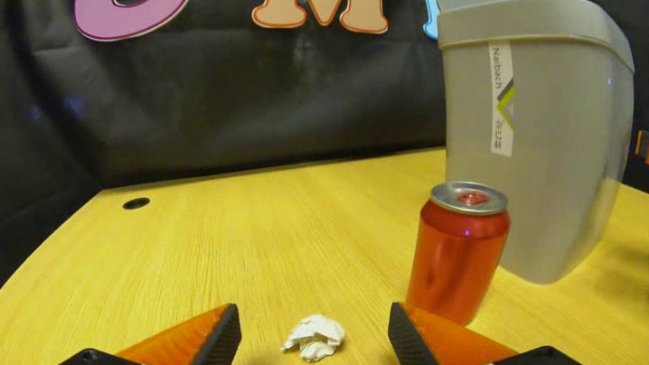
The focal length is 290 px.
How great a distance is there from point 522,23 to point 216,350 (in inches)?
11.99

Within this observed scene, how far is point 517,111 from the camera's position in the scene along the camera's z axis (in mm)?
190

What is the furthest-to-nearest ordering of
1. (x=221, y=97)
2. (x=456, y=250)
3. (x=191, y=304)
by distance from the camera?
(x=221, y=97) > (x=191, y=304) > (x=456, y=250)

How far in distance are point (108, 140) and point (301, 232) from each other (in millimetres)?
431

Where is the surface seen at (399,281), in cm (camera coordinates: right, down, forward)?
(6.8, 9.9, 23.7)

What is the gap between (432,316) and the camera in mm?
123

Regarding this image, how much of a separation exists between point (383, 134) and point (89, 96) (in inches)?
24.85

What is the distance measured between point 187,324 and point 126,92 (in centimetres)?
49.8

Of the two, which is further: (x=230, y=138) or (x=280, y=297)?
(x=230, y=138)

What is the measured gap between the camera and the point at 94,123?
1.334 feet

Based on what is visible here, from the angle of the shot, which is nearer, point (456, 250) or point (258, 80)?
point (456, 250)

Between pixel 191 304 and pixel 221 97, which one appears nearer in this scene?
pixel 191 304

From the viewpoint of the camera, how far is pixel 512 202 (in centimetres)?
21.5

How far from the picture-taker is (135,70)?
40.0 cm

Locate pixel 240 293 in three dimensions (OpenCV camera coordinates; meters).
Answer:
(-0.072, 0.109, 0.225)

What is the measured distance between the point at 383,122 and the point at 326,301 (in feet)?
1.678

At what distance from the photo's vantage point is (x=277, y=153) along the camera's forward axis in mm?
574

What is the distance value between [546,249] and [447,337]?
166mm

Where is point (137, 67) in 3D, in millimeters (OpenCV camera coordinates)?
(-332, -240, 400)

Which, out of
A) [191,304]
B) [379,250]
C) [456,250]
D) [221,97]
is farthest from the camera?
[221,97]

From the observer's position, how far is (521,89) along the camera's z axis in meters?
0.180

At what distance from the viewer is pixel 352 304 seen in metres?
0.210

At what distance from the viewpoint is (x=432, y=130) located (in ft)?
2.281
